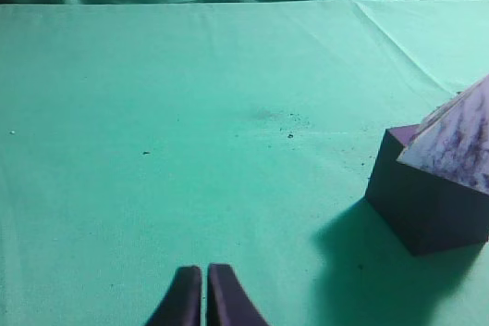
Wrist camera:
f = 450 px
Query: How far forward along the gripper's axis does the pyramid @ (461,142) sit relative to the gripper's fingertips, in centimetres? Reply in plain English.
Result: Counting only the direction the gripper points, the pyramid @ (461,142) is ahead of the jaw tips by 14 centimetres.
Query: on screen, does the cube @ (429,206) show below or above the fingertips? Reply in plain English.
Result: In the camera image, the cube @ (429,206) is above the fingertips.
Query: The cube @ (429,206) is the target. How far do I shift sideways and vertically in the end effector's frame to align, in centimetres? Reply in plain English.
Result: Aligning the claw with the cube @ (429,206) in gripper coordinates takes 14 centimetres right and 4 centimetres down.
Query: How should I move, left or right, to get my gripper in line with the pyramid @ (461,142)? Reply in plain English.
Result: The side of the gripper that the pyramid @ (461,142) is on is the right.
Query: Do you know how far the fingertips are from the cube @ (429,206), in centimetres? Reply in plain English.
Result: Distance from the claw tips to the cube @ (429,206) is estimated at 21 centimetres.
